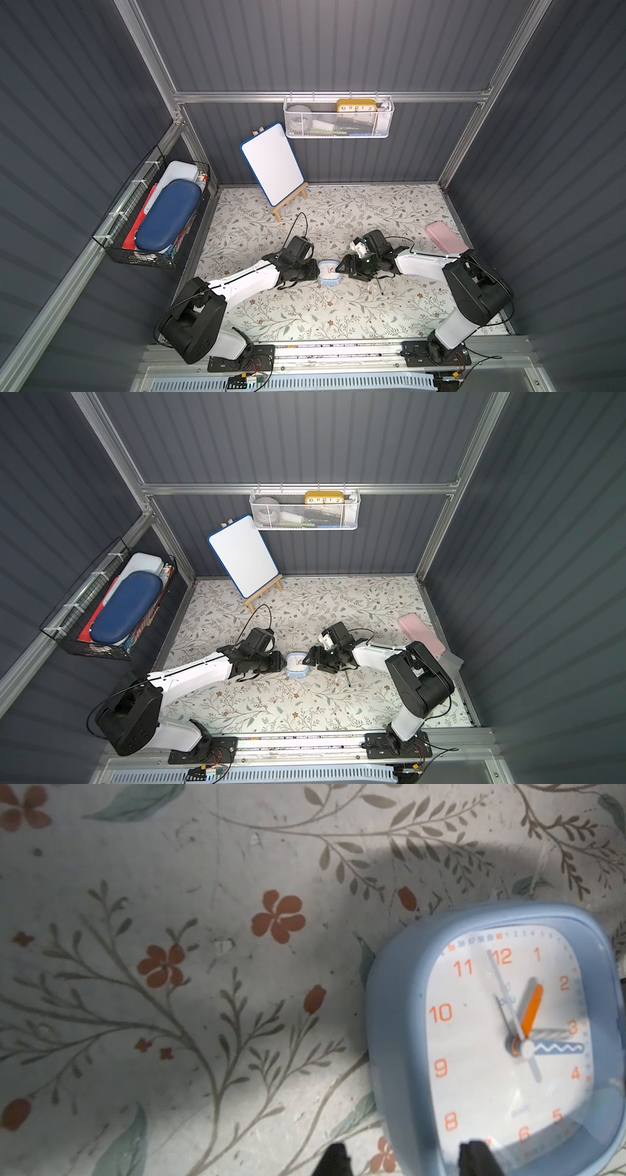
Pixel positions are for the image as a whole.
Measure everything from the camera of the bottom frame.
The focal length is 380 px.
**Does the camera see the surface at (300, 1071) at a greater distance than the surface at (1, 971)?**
Yes

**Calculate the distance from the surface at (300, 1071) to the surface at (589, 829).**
163 mm

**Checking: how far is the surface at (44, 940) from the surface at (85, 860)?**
22 mm

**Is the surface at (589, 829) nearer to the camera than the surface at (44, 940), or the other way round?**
The surface at (44, 940)

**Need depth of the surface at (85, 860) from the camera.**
116 mm

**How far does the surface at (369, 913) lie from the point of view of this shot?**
134 mm

